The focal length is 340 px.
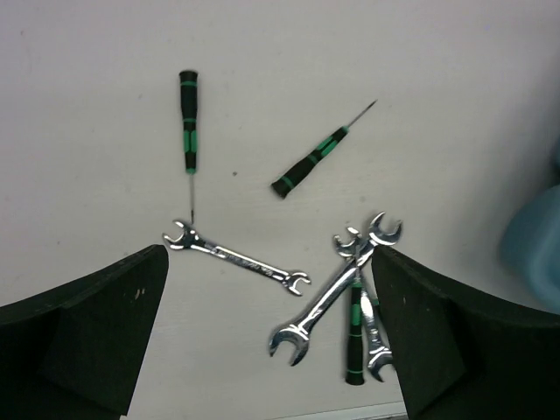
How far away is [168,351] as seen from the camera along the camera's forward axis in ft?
1.05

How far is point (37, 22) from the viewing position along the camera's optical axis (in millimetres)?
324

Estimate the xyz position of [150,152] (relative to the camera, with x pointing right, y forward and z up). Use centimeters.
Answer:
(-12.7, 33.0, 6.0)

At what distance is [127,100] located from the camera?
33.0 centimetres

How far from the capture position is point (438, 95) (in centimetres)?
37.2

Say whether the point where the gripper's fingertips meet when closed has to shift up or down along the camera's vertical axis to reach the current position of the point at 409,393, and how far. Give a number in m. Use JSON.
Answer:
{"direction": "down", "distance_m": 0.041}

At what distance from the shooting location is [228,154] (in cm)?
33.9

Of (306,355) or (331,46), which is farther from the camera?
(331,46)

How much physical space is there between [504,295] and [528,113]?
0.21m

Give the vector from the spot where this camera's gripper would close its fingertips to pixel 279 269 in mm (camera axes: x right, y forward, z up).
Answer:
(3, 188, -37)

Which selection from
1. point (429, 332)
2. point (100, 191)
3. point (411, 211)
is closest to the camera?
point (429, 332)

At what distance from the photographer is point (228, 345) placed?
32.8cm

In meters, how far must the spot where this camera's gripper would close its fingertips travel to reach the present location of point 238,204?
0.19

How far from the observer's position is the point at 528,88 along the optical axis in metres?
0.39

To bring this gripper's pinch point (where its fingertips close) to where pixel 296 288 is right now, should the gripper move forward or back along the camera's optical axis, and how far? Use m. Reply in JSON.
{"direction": "forward", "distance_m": 0.188}

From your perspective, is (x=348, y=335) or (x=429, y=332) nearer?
(x=429, y=332)

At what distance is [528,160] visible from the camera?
0.38 m

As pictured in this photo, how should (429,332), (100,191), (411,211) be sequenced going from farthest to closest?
(411,211) > (100,191) > (429,332)

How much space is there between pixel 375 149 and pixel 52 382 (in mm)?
337

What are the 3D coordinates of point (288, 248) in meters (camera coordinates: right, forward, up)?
(0.006, 0.340, -0.034)

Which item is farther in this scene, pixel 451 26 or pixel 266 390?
pixel 451 26

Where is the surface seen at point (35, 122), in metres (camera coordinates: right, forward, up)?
(-0.232, 0.318, 0.086)

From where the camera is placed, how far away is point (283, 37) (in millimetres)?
354

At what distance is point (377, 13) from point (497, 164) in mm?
212

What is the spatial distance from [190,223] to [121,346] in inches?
8.95

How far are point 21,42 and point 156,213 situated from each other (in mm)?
206

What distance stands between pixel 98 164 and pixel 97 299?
26.9cm
